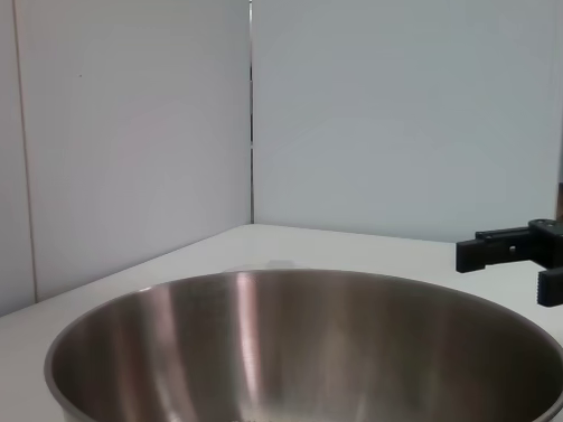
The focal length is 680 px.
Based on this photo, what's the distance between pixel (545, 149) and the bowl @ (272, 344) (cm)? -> ~52.0 cm.
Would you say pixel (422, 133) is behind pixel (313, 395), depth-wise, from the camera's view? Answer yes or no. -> Yes.
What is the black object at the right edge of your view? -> It looks like part of your own gripper.
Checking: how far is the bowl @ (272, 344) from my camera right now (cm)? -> ~41.0 cm.
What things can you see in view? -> A metal bowl, a white surface, pale wall panels and black gripper parts
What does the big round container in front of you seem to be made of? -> Shiny metal, likely stainless steel
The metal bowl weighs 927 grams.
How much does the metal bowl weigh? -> 927 grams
